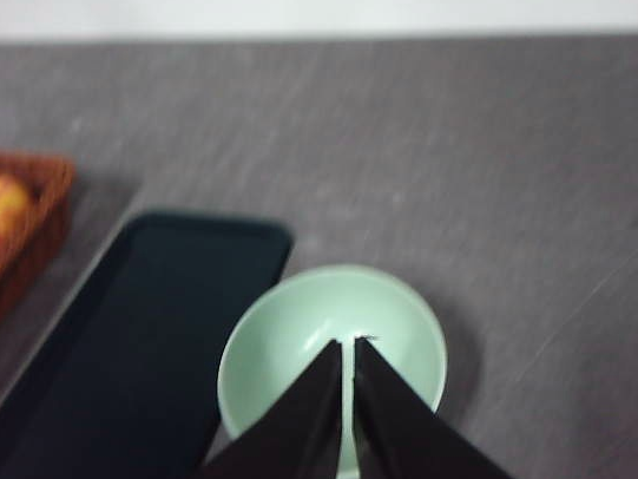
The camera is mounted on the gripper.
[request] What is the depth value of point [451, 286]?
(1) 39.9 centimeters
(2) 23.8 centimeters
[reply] (1)
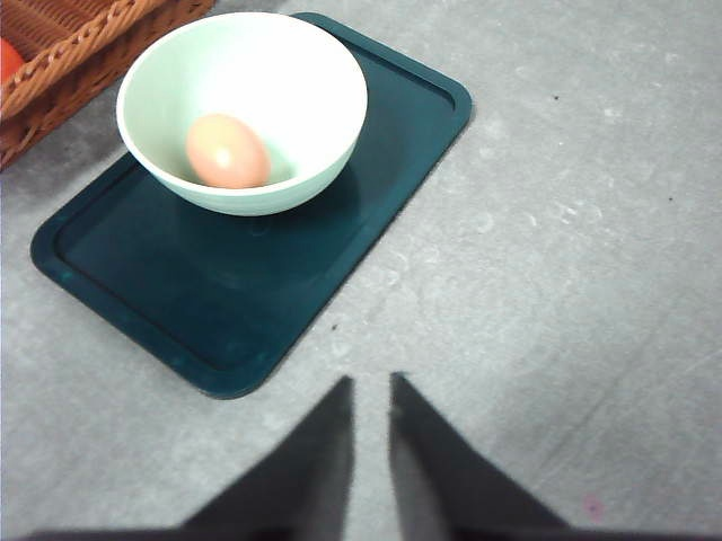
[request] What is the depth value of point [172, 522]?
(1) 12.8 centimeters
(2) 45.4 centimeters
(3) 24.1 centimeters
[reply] (3)
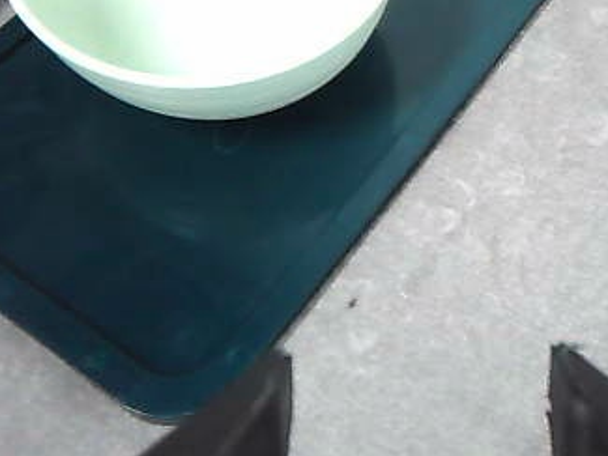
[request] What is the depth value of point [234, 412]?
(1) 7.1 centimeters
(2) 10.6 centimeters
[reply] (2)
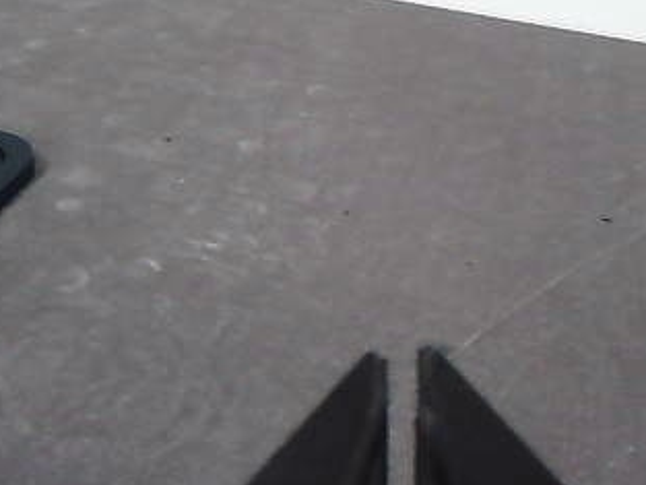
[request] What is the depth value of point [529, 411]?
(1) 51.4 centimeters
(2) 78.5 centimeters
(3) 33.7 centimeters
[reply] (3)
